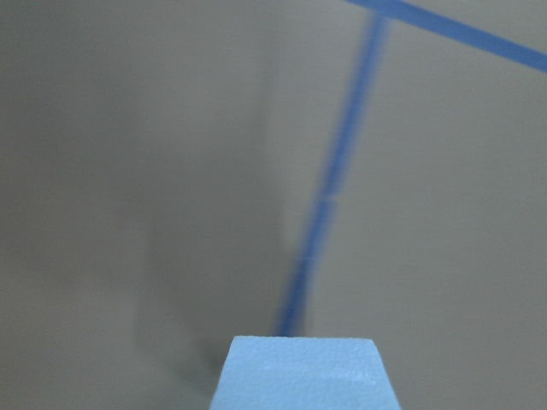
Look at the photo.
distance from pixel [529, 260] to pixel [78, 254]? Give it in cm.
26.2 cm
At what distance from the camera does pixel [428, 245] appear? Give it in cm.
23.2 cm
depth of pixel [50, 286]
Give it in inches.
7.5 in
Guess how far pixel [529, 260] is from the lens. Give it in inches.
9.8 in
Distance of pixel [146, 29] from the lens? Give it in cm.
18.7 cm
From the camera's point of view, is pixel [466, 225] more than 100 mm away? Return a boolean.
true
